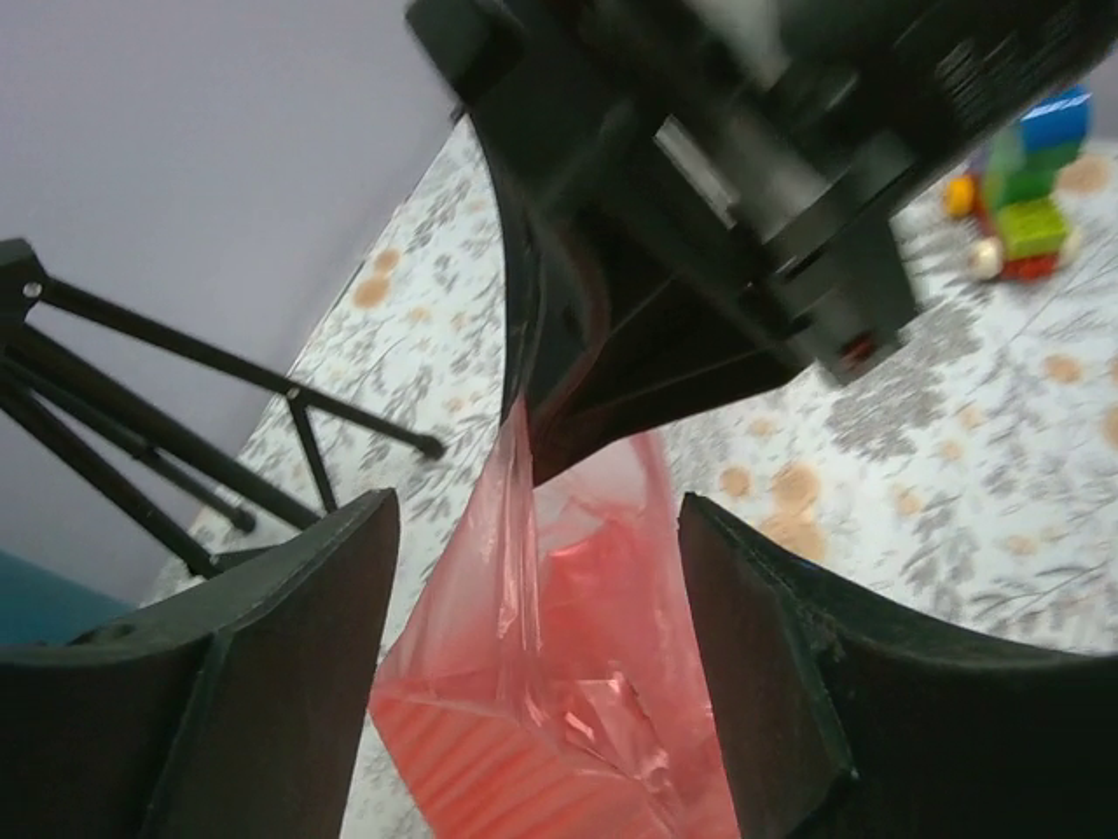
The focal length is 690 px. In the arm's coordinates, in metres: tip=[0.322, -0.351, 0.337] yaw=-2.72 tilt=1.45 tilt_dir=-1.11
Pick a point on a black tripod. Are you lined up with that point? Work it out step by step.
Black tripod: at (41, 371)
Spot straight below the gripper: (695, 730)
Offset right in the picture ≈ -0.249 m
Offset up in the picture ≈ 0.118 m
Picture right, in the arm's axes = (cos(yaw), sin(yaw)) = (cos(-2.72), sin(-2.72)) = (-0.912, -0.409)
Picture up, in the arm's axes = (-sin(yaw), cos(yaw)) = (0.409, -0.912)
Move = offset right × picture right + offset up × picture up = -0.249 × (-0.912, -0.409) + 0.118 × (0.409, -0.912) = (0.275, -0.006) m
New position = tip + move = (0.322, -0.351) + (0.275, -0.006) = (0.597, -0.357) m
Length of the move = √(0.275² + (-0.006)²) = 0.275 m
Lined up (within 0.02 m)? 0.275 ≥ 0.02, so no
